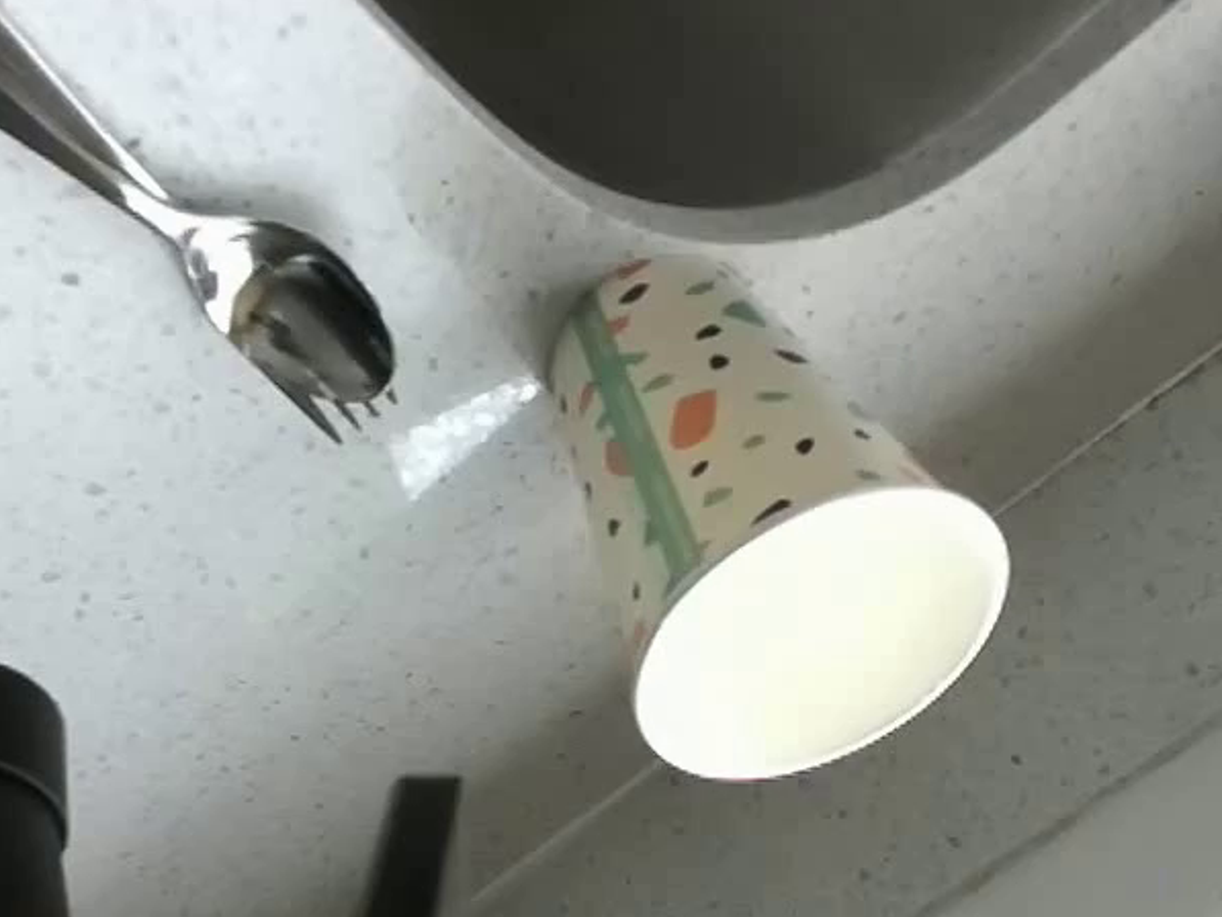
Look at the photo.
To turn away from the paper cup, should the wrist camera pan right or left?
left
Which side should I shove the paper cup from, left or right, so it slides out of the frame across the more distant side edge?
right
